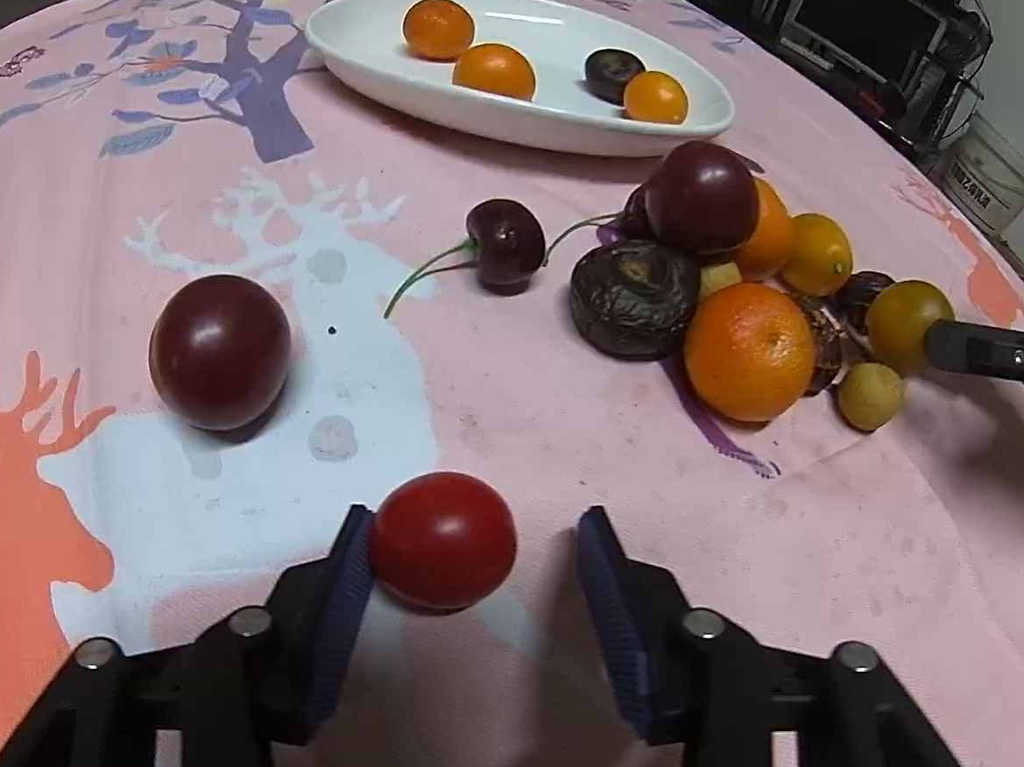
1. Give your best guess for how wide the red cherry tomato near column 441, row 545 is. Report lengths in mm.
29
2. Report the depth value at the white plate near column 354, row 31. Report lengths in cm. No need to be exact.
28
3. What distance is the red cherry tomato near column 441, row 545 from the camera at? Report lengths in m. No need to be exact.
0.10
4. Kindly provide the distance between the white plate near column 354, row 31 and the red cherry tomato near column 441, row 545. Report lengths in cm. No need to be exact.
31
